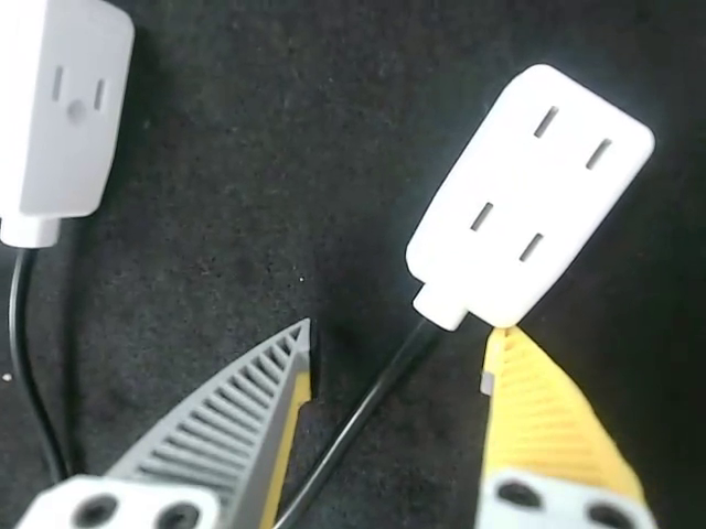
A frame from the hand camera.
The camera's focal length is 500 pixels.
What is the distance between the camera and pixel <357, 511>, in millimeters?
I'd say 137 mm.
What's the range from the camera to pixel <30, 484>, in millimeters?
Roughly 146 mm from the viewpoint.
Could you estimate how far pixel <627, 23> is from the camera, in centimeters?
I'd estimate 11.3 cm.
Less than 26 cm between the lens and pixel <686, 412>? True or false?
True.
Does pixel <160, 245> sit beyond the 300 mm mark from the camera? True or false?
False.
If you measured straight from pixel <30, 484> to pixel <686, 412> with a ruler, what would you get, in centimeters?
The distance is about 18.1 cm.
